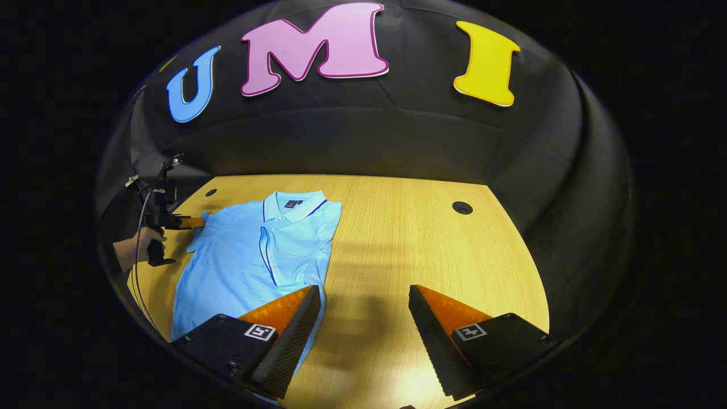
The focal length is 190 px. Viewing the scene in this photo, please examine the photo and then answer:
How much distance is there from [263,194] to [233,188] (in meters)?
0.155

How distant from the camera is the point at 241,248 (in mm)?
308

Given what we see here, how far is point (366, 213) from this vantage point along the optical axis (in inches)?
15.40

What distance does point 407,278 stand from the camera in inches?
10.39

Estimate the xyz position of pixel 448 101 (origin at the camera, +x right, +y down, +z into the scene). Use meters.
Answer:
(0.186, -0.271, 0.304)

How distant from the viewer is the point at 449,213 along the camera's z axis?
1.268 ft

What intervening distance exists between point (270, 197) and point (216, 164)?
1.226ft

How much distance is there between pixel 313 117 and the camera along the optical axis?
377 mm

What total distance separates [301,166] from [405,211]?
347 mm

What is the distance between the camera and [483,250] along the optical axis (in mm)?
290

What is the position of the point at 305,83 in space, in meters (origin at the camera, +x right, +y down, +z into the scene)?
(-0.130, -0.316, 0.295)

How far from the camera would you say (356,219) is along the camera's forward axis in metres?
0.377

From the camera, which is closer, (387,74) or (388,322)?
(388,322)

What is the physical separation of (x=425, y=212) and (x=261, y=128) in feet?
1.619

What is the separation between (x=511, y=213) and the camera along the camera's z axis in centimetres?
47.0

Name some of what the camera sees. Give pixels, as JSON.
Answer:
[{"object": "cable", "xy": [137, 254]}]

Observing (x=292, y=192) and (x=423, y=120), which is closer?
(x=423, y=120)

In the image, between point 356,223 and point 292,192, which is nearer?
point 356,223
